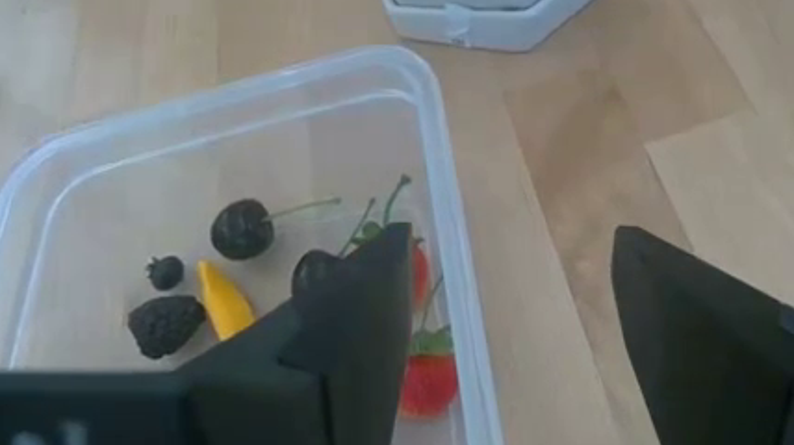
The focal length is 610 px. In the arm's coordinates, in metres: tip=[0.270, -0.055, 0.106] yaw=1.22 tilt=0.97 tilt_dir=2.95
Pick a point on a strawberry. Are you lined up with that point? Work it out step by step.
Strawberry: at (429, 381)
Spot straight below the gripper: (565, 414)
Offset right in the picture ≈ -0.043 m
Offset up in the picture ≈ 0.009 m
Picture right, in the arm's axes = (cos(yaw), sin(yaw)) = (cos(1.22), sin(1.22)) = (0.344, 0.939)
Picture up, in the arm's axes = (-sin(yaw), cos(yaw)) = (-0.939, 0.344)
Move = offset right × picture right + offset up × picture up = -0.043 × (0.344, 0.939) + 0.009 × (-0.939, 0.344) = (-0.023, -0.037) m
Goal = tip + move = (0.270, -0.055) + (-0.023, -0.037) = (0.247, -0.092) m
Distance to move = √((-0.023)² + (-0.037)²) = 0.044 m
Lined up (within 0.02 m)? 0.044 ≥ 0.02, so no
